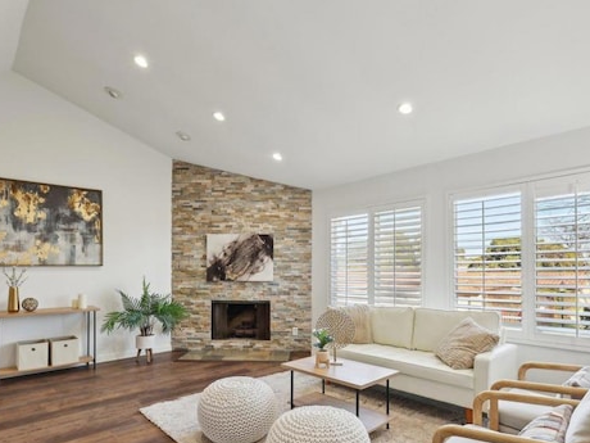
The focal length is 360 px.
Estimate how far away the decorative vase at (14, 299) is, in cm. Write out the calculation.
Edges: (13, 285), (13, 312)
Real size: about 31.9 cm
Size in the image = 312 - 285 = 27 px
Distance = focal length * real size / size in the image = 360 * 31.9 / 27 = 425.3 cm
